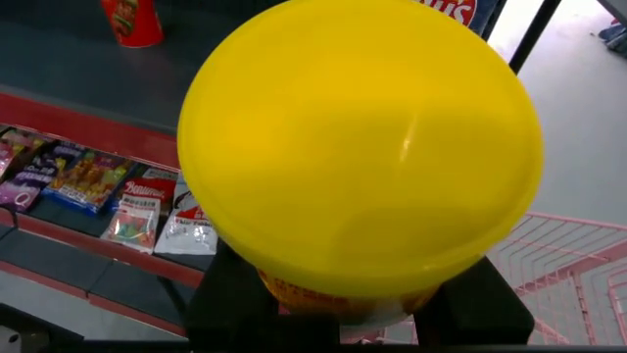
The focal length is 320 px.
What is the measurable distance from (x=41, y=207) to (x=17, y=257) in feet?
1.765

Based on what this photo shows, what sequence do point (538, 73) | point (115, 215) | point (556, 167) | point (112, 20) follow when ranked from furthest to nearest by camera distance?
point (538, 73) → point (556, 167) → point (115, 215) → point (112, 20)

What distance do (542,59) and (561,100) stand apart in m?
0.494

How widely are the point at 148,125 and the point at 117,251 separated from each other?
496 mm

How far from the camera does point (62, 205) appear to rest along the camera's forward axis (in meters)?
0.759

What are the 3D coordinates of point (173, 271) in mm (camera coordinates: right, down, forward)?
(-302, 205, 701)

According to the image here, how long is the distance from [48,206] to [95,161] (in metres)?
0.144

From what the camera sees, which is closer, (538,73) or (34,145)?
(34,145)

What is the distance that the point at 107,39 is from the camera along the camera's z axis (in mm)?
479

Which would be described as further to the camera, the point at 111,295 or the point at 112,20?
the point at 111,295

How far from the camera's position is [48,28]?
0.495 meters

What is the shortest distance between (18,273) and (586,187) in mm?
2489

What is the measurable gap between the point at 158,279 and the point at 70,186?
1.437ft

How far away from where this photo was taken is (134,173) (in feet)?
2.644

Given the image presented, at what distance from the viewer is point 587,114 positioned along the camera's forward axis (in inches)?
79.55

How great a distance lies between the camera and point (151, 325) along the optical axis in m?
1.030

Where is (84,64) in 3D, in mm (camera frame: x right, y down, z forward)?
(-308, -154, 432)

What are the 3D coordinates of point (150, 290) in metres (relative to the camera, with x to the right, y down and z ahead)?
(-0.524, 0.368, 1.038)

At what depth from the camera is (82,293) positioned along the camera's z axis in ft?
3.469

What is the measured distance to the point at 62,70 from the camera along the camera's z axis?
42.1 cm

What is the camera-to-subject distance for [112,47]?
1.524ft

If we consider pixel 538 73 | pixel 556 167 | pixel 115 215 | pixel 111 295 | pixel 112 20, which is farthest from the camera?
pixel 538 73

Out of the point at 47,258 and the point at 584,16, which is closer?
the point at 47,258
